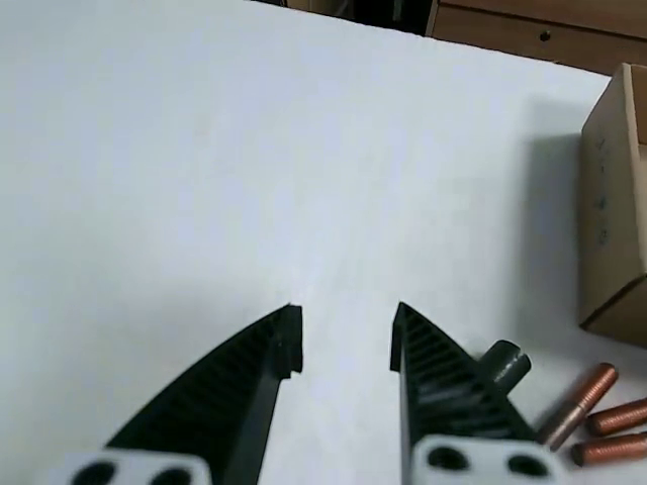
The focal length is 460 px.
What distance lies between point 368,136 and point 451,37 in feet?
3.235

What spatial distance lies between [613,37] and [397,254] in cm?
108.7

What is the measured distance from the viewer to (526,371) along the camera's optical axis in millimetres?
198

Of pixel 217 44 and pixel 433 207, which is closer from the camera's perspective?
pixel 433 207

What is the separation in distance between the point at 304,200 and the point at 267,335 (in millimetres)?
160

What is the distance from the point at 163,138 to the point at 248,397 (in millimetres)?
244

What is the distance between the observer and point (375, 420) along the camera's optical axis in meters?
0.197

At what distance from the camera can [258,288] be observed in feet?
0.766

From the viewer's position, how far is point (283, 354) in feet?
0.395

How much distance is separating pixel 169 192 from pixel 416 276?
0.151 meters

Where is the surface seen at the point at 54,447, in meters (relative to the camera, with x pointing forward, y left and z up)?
(0.187, 0.111, -0.084)

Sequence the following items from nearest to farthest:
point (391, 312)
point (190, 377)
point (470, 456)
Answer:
point (470, 456)
point (190, 377)
point (391, 312)

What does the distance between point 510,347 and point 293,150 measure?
0.174m

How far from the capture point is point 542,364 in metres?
0.214

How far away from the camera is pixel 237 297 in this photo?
230mm

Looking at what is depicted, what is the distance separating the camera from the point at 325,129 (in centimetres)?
30.8

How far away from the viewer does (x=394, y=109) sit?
1.057 feet

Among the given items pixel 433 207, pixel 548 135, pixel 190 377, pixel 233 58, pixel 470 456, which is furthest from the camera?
pixel 233 58

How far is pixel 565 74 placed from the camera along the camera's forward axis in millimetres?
349

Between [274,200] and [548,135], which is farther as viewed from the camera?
[548,135]

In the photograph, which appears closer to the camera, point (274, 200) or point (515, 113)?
point (274, 200)

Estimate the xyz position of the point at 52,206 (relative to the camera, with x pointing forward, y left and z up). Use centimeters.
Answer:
(26.2, 15.6, 2.1)

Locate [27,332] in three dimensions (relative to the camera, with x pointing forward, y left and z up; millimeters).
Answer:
(216, 140, -43)
